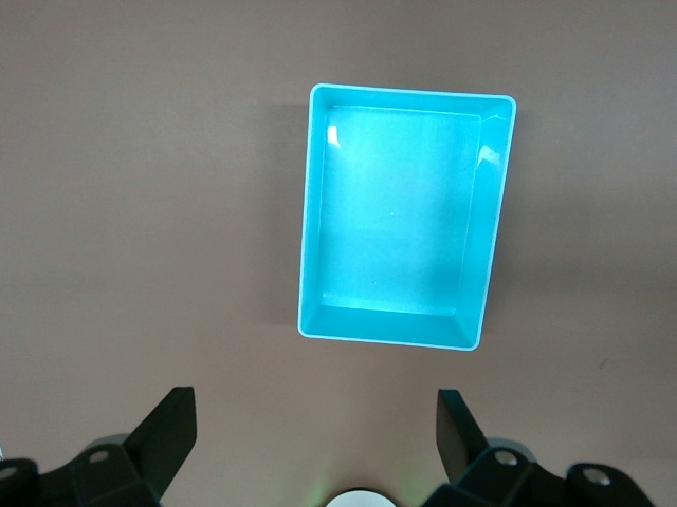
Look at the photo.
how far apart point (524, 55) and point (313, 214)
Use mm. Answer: Close to 360 mm.
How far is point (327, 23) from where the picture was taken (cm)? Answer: Close to 55.6 cm.
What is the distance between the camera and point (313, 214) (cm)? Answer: Roughly 56.7 cm.
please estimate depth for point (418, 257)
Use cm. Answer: Estimated at 62.2 cm.
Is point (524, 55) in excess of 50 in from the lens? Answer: No.
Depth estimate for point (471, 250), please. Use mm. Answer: It's 586 mm away.
